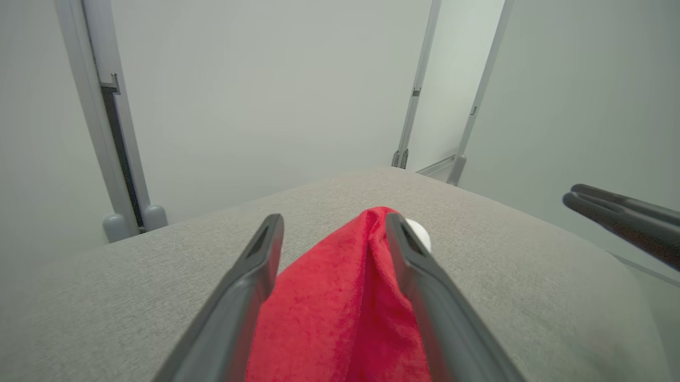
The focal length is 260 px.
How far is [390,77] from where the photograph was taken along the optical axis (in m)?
0.96

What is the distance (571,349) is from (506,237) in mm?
169

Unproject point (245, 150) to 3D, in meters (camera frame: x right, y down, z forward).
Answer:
(-0.248, -0.133, 0.678)

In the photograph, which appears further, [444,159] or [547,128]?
[444,159]

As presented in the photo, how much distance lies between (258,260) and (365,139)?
97.4cm

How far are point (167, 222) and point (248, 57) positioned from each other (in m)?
0.42

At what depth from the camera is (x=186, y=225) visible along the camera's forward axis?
32.2 cm

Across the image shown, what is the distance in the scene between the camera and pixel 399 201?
42.8 centimetres

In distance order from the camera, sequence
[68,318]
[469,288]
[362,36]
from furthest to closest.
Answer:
[362,36] → [469,288] → [68,318]

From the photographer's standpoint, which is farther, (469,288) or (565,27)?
(565,27)

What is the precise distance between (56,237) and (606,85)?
147.2cm

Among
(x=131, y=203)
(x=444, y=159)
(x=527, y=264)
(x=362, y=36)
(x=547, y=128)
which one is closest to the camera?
(x=527, y=264)

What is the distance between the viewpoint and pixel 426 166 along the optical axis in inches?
58.81

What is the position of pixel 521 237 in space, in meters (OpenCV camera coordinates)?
(0.264, 0.053, 0.377)

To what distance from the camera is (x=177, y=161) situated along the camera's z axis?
571mm

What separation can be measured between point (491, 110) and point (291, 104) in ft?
2.69

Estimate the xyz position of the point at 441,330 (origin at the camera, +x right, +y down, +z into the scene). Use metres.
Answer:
(0.024, 0.031, 0.061)

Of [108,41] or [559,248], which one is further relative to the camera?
[108,41]

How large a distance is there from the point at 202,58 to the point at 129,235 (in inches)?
15.97

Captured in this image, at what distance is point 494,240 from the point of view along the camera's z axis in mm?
361

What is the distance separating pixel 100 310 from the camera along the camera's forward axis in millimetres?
197

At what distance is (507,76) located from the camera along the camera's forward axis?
97.6cm

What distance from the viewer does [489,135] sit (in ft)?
3.52
